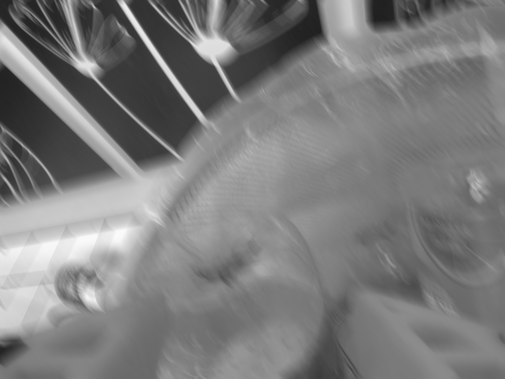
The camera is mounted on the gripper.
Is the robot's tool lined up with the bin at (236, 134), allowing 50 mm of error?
Yes
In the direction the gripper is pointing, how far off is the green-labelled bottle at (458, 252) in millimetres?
67
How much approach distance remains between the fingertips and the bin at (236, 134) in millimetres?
94
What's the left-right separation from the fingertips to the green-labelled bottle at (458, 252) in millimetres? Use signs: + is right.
+108
